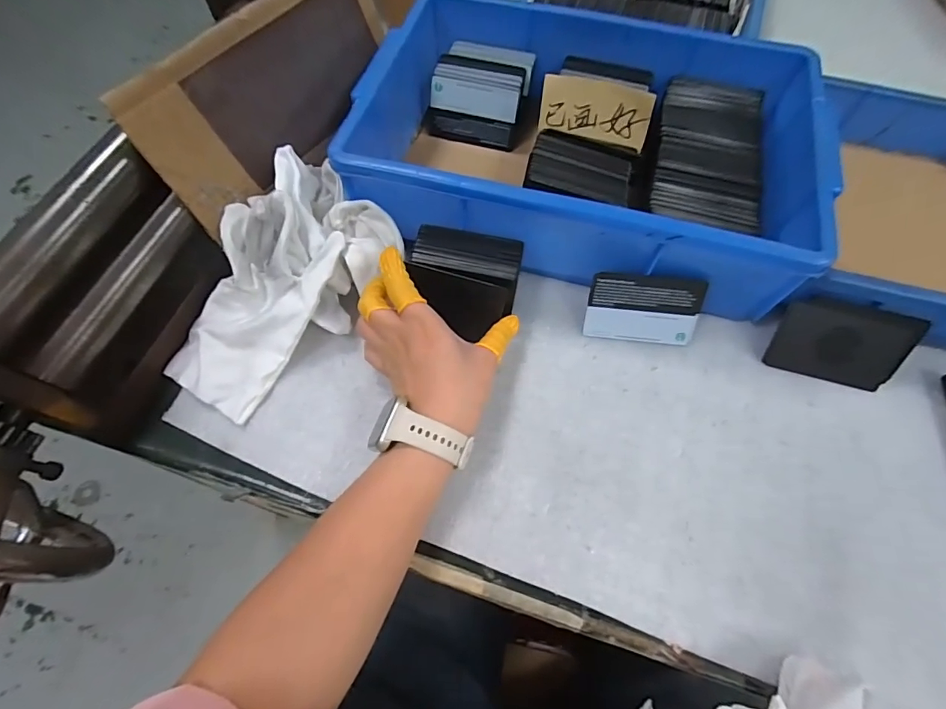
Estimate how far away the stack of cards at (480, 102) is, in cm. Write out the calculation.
Edge pixels: (487, 45), (467, 143)
Real span ≈ 10.0 cm
Apparent span = sqrt((487 - 467)^2 + (143 - 45)^2) = 100 px
Focal length ≈ 470 px
Distance = focal length * real span / apparent span = 470 * 10.0 / 100 = 47.0 cm
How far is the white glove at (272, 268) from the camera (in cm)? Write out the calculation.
Edge pixels: (338, 174), (192, 394)
Real span ≈ 21.1 cm
Apparent span = sqrt((338 - 192)^2 + (394 - 174)^2) = 264 px
Distance = focal length * real span / apparent span = 470 * 21.1 / 264 = 37.6 cm
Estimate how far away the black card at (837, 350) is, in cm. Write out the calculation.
Edge pixels: (780, 320), (911, 352)
Real span ≈ 10.7 cm
Apparent span = sqrt((911 - 780)^2 + (352 - 320)^2) = 135 px
Distance = focal length * real span / apparent span = 470 * 10.7 / 135 = 37.3 cm
